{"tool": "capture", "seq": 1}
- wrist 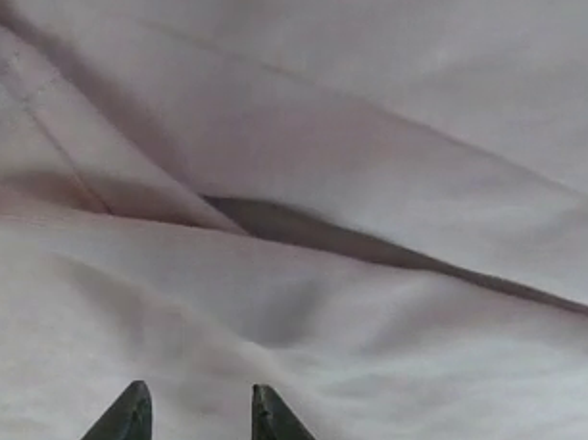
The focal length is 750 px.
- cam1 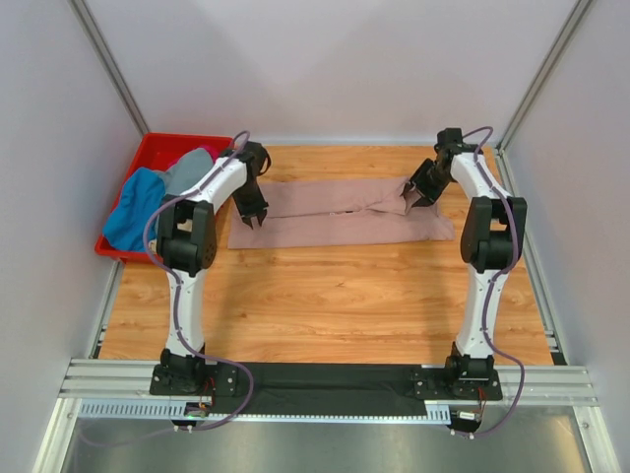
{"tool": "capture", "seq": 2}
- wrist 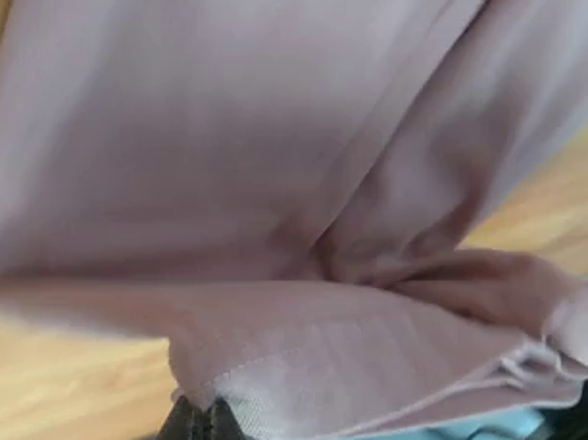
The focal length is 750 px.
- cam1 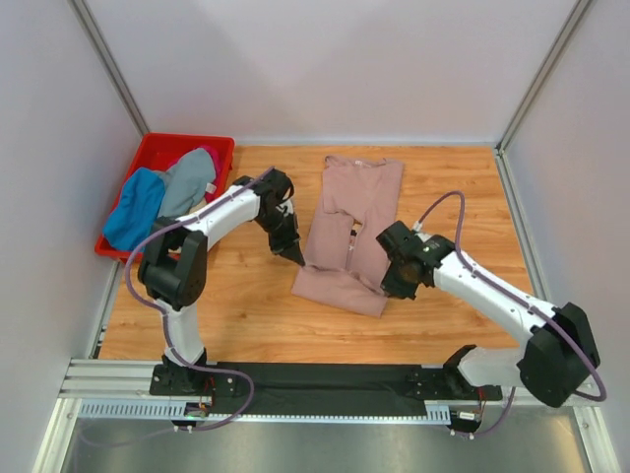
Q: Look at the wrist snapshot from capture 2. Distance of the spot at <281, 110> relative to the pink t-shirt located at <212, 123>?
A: Approximately 21 mm.
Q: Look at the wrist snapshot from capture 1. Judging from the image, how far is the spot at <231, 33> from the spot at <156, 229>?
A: Approximately 38 mm.
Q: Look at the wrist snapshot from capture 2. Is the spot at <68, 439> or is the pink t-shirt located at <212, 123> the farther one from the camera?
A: The spot at <68, 439>.
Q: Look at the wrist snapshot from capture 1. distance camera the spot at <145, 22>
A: Approximately 128 mm.
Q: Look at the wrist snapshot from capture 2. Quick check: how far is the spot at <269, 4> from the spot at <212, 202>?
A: Approximately 70 mm.
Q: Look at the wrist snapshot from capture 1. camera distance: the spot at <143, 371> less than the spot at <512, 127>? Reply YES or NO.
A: NO.
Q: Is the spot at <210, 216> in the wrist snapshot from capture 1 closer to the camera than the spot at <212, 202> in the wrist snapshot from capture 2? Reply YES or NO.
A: YES.
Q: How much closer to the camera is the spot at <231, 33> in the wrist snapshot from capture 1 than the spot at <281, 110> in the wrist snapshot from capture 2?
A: 85 mm.
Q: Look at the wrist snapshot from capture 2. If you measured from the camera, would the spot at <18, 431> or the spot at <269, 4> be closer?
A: The spot at <269, 4>.
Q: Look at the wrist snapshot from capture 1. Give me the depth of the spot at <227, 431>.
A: Approximately 180 mm.
